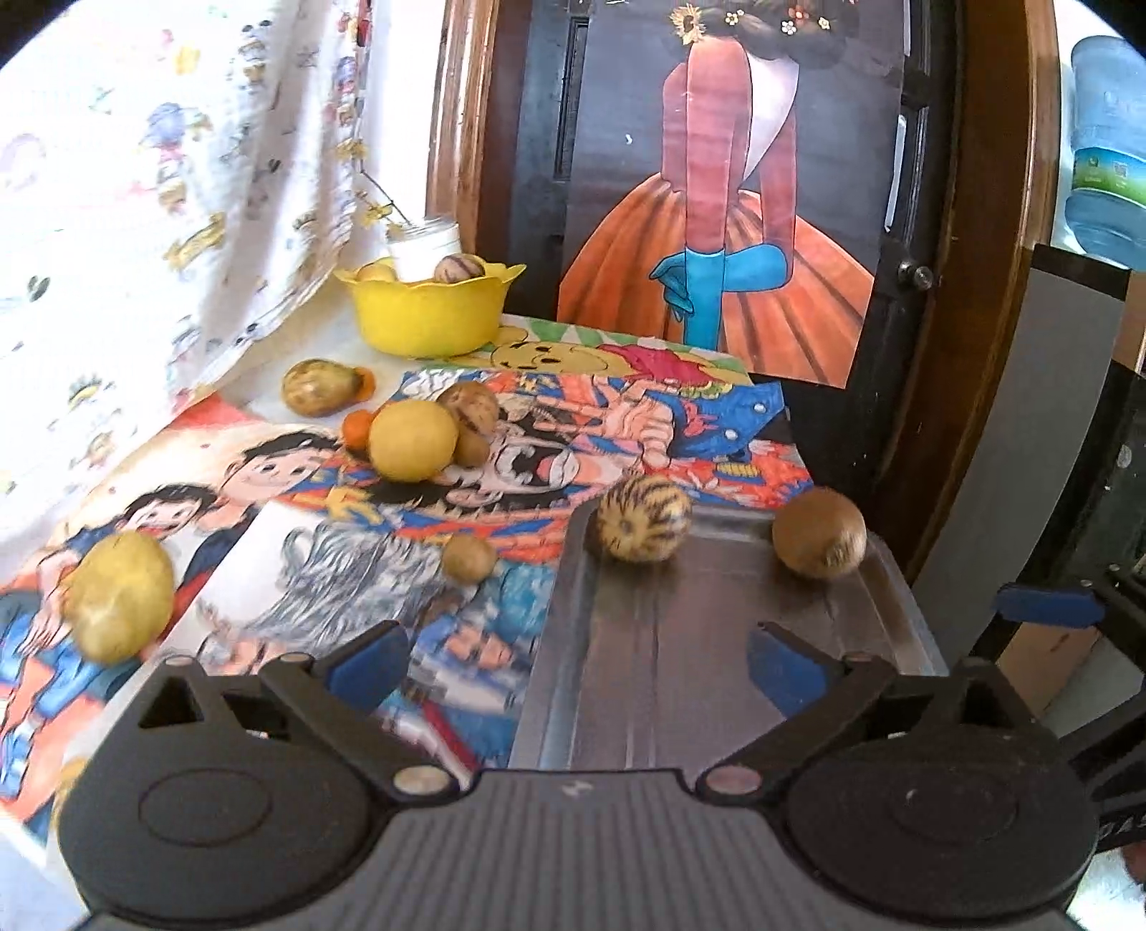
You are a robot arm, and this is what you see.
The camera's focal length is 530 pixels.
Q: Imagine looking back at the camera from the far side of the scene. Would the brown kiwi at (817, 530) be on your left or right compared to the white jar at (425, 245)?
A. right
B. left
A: B
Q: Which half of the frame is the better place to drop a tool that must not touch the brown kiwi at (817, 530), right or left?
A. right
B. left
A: B
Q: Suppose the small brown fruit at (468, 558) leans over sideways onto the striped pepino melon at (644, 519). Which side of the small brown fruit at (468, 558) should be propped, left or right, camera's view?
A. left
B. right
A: B
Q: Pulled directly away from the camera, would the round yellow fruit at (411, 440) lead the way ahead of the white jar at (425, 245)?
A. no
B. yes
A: A
